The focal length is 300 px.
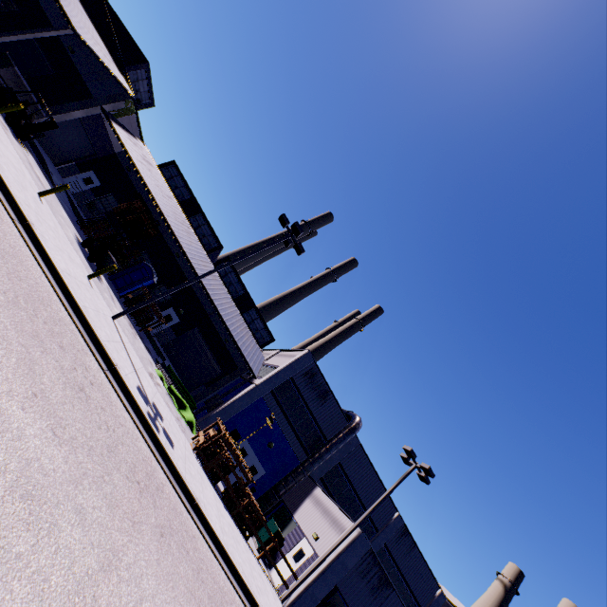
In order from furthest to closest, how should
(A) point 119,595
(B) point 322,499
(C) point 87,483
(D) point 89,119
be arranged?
(D) point 89,119 > (B) point 322,499 > (C) point 87,483 > (A) point 119,595

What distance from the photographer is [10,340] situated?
505cm

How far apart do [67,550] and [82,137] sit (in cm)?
3141

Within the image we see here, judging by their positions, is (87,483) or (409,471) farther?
(409,471)

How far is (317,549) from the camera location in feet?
55.1

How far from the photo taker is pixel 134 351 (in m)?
14.2

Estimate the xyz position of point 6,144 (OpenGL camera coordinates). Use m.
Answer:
(-12.12, 6.48, -12.38)

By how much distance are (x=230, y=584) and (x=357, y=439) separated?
17.6 m

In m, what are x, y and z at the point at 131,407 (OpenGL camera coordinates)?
(-5.31, -3.21, -9.37)

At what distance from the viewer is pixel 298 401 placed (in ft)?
79.8

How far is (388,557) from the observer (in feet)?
83.0

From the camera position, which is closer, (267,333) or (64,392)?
(64,392)

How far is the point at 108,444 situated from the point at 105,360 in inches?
143

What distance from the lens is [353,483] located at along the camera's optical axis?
2495 cm

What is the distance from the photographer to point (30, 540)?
324 centimetres

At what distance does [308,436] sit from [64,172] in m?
31.1

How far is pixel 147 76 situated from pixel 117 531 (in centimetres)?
3352

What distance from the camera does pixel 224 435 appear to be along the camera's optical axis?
49.6 ft

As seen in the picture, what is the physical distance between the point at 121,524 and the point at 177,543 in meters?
2.63

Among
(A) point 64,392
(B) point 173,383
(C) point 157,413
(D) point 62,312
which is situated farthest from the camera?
(B) point 173,383

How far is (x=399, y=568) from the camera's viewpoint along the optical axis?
83.4ft

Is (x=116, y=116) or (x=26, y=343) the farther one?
(x=116, y=116)

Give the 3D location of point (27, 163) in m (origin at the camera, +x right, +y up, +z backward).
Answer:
(-14.38, 7.27, -15.78)
